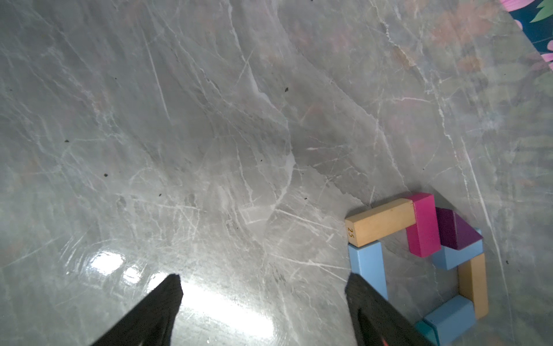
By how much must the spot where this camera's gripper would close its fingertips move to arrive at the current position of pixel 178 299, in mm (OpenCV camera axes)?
(-43, 5, -3)

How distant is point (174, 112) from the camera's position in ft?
0.520

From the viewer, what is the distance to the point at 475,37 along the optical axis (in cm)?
24.3

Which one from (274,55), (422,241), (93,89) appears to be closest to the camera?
(93,89)

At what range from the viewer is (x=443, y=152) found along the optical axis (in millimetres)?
234

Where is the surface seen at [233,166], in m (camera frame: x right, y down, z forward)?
(-0.031, -0.006, 0.172)

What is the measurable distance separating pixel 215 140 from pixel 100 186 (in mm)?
92

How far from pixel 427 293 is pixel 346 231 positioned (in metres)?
0.139

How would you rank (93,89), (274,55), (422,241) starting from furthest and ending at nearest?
(422,241) → (274,55) → (93,89)

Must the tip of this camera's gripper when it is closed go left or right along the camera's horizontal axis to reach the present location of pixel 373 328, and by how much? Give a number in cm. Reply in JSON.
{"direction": "right", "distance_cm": 4.1}

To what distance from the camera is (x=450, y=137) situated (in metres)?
0.236

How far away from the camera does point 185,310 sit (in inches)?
6.49

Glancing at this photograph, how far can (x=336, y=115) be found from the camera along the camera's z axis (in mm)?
196

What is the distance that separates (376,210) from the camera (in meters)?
0.202

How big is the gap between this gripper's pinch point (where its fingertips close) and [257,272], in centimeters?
9.2

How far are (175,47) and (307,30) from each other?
121mm

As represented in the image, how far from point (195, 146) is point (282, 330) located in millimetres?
182

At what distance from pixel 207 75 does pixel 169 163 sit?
7.6cm

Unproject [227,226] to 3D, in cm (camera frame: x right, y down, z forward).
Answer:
(-3.7, 4.3, 17.2)

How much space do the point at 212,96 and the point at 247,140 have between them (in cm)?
4.5

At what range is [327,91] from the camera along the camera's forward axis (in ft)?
0.633

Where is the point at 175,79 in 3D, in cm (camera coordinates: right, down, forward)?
(-7.6, -7.2, 15.8)

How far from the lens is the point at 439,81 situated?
230 millimetres

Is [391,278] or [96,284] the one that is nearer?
[96,284]

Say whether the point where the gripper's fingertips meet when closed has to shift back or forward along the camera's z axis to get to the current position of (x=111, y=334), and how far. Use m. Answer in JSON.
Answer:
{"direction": "back", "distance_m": 0.035}

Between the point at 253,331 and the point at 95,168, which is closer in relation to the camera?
the point at 95,168

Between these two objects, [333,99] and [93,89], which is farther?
[333,99]
